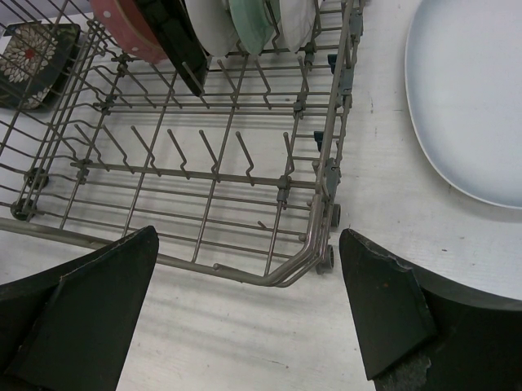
The lateral correction needed for the white plate at (462, 46) is to the right.
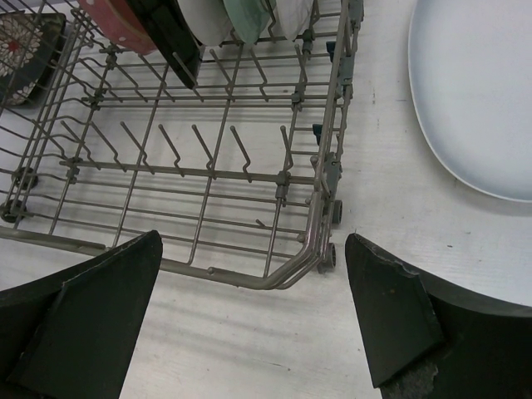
The lateral correction needed for the white plate at (470, 46) is to the right.
